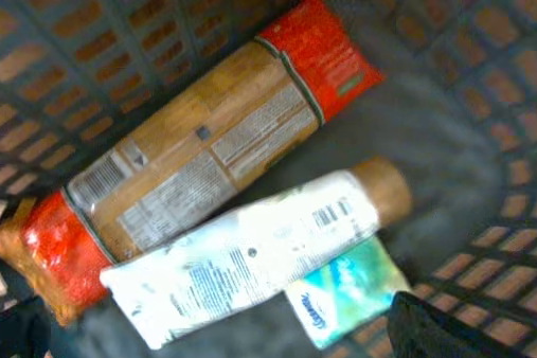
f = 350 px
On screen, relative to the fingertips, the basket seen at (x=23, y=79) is higher.
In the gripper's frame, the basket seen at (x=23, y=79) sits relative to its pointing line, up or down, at 4.6 cm up.
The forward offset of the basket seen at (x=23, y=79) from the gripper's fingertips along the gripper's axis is 11.6 cm.
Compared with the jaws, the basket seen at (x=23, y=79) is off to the left.
